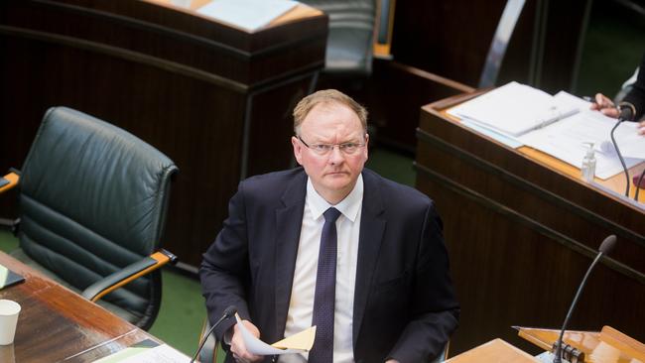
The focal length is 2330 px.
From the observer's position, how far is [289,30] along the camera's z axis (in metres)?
9.14

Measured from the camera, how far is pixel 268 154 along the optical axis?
9.39 meters

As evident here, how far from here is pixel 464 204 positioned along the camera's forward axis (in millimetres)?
7961

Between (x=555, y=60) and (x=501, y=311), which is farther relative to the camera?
(x=555, y=60)

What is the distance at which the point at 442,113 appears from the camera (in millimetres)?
7961

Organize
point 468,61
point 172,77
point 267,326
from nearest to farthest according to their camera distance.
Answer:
point 267,326 → point 172,77 → point 468,61

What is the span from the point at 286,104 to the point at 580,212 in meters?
2.44

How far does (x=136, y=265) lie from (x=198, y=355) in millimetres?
559

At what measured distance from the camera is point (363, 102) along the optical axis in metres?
12.3

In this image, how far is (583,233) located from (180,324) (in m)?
2.35

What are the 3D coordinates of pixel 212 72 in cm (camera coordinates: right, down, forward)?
(-42, -42, 895)

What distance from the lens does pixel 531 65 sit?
38.5 feet

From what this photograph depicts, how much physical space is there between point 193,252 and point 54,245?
2.14 meters

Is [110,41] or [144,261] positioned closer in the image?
[144,261]

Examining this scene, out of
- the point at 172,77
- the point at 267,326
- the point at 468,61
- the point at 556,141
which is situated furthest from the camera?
the point at 468,61

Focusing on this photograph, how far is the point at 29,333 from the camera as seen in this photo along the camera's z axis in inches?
230

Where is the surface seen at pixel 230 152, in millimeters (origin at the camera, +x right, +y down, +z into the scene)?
(-358, -114, 9109)

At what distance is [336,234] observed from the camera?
20.3 ft

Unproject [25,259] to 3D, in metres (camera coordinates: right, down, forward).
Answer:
(-0.98, 0.26, 7.72)

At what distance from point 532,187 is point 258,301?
4.72ft

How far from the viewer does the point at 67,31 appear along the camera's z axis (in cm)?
932

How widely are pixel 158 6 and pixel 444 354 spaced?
3.10 metres
